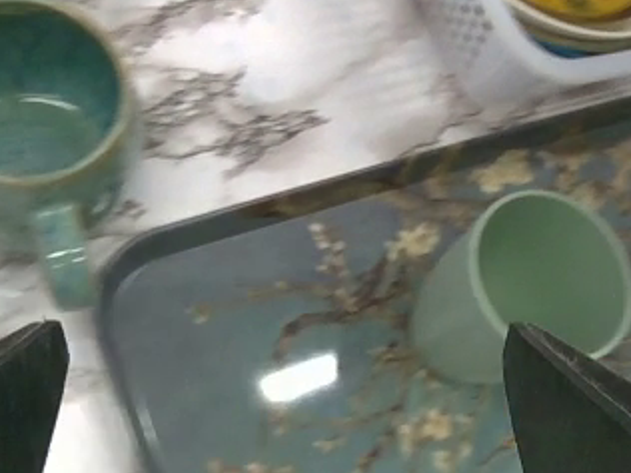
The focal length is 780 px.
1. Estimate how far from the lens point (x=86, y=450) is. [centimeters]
Approximately 36.4 cm.
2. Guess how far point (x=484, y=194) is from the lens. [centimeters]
Approximately 46.9 cm.
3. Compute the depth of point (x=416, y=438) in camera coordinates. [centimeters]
Approximately 40.3 cm.
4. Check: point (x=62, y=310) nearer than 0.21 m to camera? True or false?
False.
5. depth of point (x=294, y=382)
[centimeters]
Approximately 39.7 cm.
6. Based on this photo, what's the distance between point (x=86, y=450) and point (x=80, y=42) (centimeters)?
Approximately 18.8 cm.
